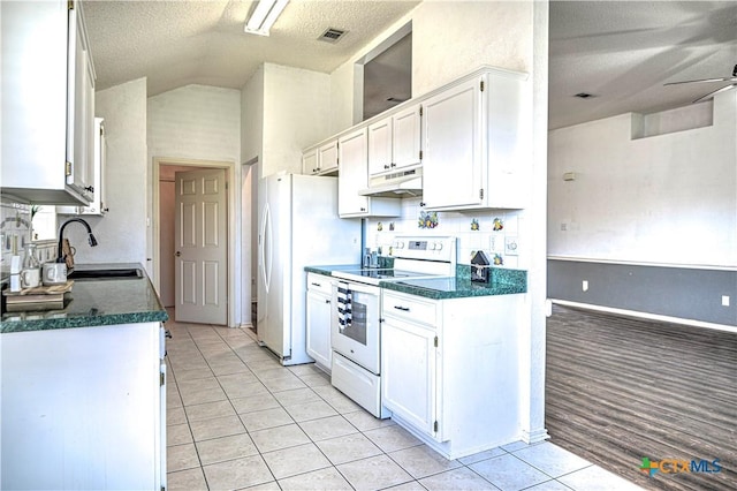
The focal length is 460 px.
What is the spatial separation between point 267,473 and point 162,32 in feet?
10.7

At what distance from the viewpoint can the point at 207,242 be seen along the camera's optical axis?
20.0ft

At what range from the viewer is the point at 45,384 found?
1.60 meters

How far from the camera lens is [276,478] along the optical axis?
7.43 feet

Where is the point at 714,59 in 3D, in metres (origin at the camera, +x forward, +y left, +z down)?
(4.73, -3.55, -1.91)

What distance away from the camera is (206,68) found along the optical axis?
200 inches

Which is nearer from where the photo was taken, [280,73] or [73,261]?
[73,261]

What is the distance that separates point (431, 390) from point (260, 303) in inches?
111

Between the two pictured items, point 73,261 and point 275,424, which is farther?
point 73,261

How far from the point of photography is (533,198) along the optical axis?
2.66 m

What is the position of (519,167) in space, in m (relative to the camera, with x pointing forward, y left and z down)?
(2.68, -0.88, -0.45)

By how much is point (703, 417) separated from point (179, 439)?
3.35 meters

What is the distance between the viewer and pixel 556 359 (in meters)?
4.45

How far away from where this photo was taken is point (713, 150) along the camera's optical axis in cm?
572

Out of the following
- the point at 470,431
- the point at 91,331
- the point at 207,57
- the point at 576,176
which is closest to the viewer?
the point at 91,331

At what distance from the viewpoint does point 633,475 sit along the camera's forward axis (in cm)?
231

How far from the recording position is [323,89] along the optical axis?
17.7 ft

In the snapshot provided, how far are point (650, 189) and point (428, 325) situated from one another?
17.8 feet

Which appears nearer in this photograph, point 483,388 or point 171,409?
point 483,388

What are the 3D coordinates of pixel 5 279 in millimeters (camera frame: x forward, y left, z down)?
(2092, 1649, 154)

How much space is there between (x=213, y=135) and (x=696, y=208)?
245 inches

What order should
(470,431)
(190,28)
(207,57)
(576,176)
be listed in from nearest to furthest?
(470,431) < (190,28) < (207,57) < (576,176)

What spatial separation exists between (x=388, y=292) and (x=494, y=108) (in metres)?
1.25
